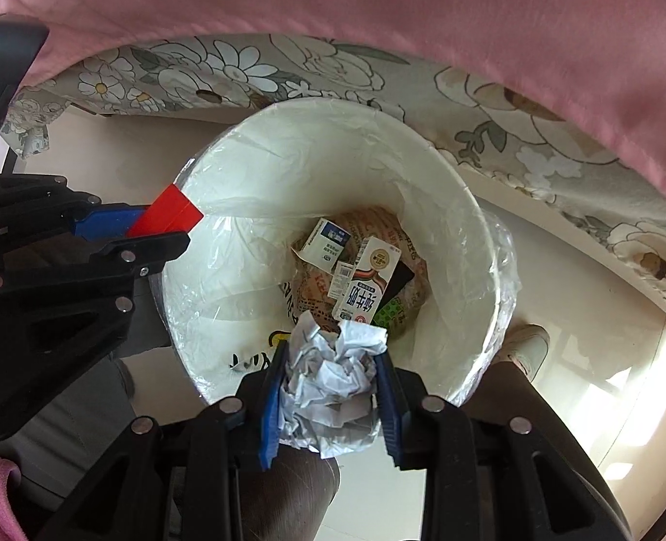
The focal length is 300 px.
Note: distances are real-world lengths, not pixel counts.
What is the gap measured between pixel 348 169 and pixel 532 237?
1.063 feet

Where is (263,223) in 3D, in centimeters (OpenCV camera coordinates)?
(-7.8, -5.3, 32.5)

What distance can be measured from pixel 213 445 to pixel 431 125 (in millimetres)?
189

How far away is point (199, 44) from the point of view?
127 millimetres

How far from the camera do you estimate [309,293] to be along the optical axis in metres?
0.45

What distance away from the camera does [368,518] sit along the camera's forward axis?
0.47m

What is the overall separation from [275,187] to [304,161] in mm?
42

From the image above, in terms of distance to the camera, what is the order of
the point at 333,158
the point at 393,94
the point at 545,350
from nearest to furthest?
the point at 393,94
the point at 333,158
the point at 545,350

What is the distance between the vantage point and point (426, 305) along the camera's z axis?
0.31 metres

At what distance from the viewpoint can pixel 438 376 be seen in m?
0.18

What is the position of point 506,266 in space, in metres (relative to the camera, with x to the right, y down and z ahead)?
(0.099, -0.003, 0.150)

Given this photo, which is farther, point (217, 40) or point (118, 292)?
point (217, 40)

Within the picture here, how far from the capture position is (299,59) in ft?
0.45

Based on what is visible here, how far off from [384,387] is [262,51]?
185 mm

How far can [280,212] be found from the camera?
340 mm

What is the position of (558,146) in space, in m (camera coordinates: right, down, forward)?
(0.099, -0.055, 0.094)

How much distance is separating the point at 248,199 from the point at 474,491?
0.29m

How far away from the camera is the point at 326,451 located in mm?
85

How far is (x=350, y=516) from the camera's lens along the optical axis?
1.552 feet

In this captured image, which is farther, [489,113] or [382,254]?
[382,254]

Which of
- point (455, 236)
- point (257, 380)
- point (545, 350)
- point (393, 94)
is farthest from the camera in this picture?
point (545, 350)

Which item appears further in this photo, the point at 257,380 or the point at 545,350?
the point at 545,350

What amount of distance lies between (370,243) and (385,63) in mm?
294
